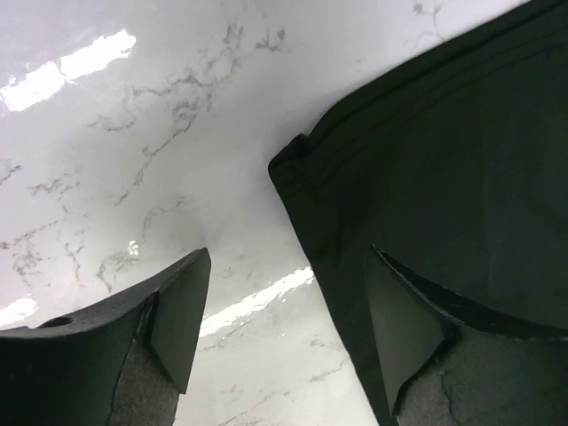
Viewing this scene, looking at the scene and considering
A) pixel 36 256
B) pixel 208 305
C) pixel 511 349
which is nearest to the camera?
pixel 511 349

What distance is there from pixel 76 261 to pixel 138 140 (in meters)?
0.058

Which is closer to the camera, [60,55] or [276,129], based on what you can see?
[60,55]

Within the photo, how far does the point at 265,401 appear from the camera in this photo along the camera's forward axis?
0.688 feet

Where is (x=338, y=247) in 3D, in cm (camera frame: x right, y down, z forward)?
(2.5, 1.6, 17.4)

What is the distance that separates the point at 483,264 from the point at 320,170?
0.128 metres

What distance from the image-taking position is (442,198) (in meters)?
0.178

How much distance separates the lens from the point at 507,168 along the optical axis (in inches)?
7.15

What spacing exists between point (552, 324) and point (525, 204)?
125 millimetres

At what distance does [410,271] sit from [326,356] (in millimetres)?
113

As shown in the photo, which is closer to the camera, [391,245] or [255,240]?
[255,240]

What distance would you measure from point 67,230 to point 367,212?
13.0cm

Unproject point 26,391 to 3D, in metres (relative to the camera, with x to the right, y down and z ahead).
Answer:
(-0.039, 0.026, 0.051)

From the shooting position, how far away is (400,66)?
0.142 metres

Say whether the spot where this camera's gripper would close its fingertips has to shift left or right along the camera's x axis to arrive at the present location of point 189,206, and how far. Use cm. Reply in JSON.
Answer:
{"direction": "left", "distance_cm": 4.0}

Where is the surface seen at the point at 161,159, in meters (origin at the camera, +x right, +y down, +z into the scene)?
(-0.049, -0.021, 0.133)

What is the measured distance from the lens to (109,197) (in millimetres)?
134

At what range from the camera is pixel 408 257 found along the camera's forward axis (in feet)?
0.623

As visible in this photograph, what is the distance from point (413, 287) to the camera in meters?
0.100

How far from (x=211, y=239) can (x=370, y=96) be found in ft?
0.300

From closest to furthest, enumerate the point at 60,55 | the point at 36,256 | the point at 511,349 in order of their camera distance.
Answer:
the point at 511,349 < the point at 60,55 < the point at 36,256

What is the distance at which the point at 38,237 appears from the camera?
0.437ft

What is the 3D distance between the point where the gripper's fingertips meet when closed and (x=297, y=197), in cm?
2.7

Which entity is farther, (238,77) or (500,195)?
(500,195)

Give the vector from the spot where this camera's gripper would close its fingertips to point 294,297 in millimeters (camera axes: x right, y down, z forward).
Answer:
(4, 25, 31)

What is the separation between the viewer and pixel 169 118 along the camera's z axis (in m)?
0.128

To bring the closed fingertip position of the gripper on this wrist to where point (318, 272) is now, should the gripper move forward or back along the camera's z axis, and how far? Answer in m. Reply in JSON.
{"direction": "forward", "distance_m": 0.027}
